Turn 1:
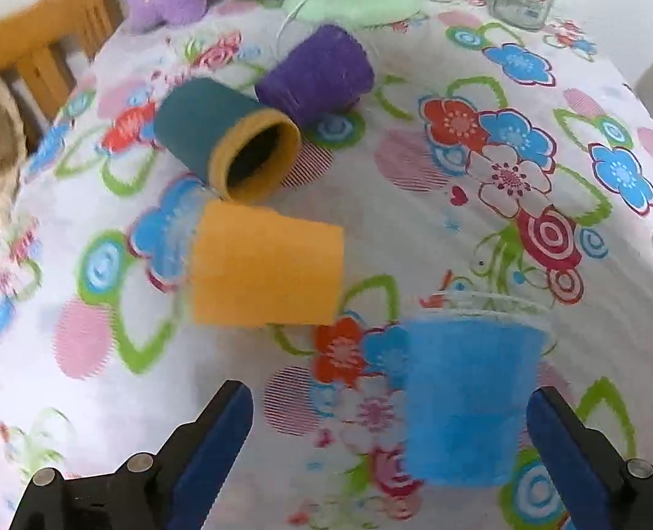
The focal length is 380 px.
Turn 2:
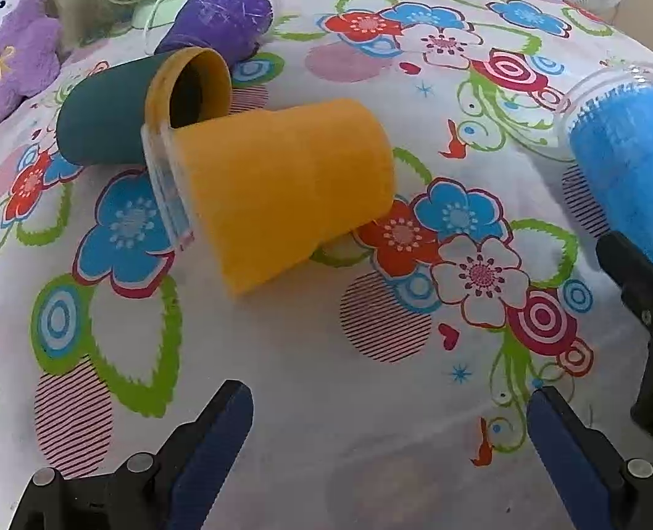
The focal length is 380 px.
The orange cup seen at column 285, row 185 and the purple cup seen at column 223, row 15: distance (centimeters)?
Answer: The direct distance between the orange cup seen at column 285, row 185 and the purple cup seen at column 223, row 15 works out to 17.4 cm.
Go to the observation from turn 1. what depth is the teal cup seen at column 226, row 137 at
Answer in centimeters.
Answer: The teal cup seen at column 226, row 137 is at a depth of 21.4 cm.
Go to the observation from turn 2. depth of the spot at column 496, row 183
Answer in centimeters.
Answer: The spot at column 496, row 183 sits 17.2 cm from the camera.
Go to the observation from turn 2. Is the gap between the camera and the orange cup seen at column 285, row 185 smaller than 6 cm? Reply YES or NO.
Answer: NO
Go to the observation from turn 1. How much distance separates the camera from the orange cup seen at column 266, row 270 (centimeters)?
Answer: In camera coordinates, the orange cup seen at column 266, row 270 has a depth of 17.0 cm.
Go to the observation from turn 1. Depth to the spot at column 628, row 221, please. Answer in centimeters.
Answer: The distance between the lens and the spot at column 628, row 221 is 23.9 cm.
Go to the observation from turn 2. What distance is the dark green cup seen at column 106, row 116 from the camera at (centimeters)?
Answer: The dark green cup seen at column 106, row 116 appears at a camera distance of 17.1 cm.
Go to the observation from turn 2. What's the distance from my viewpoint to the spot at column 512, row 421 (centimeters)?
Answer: From where the picture was taken, the spot at column 512, row 421 is about 11.9 cm away.
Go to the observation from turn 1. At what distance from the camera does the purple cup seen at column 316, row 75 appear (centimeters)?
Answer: The distance from the camera to the purple cup seen at column 316, row 75 is 24.7 cm.
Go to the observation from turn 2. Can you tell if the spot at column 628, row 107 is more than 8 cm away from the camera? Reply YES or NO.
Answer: YES
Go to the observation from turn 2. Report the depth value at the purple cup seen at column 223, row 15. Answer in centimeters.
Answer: The depth of the purple cup seen at column 223, row 15 is 20.4 cm.
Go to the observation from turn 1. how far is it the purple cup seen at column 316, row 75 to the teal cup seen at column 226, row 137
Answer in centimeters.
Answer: The distance of the purple cup seen at column 316, row 75 from the teal cup seen at column 226, row 137 is about 8.4 cm.
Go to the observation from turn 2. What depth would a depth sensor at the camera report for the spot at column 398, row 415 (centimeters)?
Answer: The camera sees the spot at column 398, row 415 at a depth of 12.7 cm.
